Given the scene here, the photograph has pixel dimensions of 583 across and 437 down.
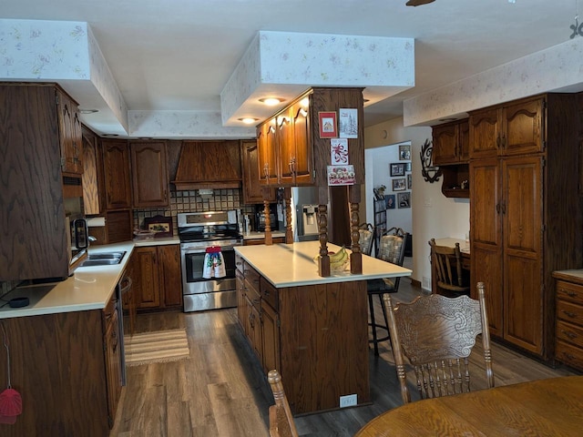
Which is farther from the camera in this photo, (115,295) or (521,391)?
(115,295)

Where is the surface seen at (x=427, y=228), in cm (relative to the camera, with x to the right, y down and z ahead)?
(180, 13, 626)

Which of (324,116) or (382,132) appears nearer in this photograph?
(324,116)

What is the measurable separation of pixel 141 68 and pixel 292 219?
3.33 metres

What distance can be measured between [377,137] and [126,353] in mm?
4789

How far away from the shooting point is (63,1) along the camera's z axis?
233 cm

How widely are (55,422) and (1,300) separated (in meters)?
0.83

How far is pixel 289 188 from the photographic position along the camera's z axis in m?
4.68

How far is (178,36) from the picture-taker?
290cm

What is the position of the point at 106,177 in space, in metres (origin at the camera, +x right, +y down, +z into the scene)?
(-2.19, -0.48, 5.60)

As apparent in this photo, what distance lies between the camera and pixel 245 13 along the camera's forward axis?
8.32 feet

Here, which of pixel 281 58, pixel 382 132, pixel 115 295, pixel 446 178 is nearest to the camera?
pixel 281 58

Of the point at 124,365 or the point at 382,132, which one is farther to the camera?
the point at 382,132

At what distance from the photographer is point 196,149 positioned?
6.16 metres

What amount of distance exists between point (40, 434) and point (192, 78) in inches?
112

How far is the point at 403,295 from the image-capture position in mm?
6203

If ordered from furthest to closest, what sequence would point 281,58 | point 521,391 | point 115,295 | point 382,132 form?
point 382,132, point 115,295, point 281,58, point 521,391

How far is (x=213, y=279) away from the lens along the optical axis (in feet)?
19.2

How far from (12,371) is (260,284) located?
171 cm

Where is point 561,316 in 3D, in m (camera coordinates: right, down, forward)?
(2.12, 0.77, 3.71)

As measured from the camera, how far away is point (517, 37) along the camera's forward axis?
3170mm

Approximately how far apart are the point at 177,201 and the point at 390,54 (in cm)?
403

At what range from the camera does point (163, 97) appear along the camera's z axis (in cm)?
486
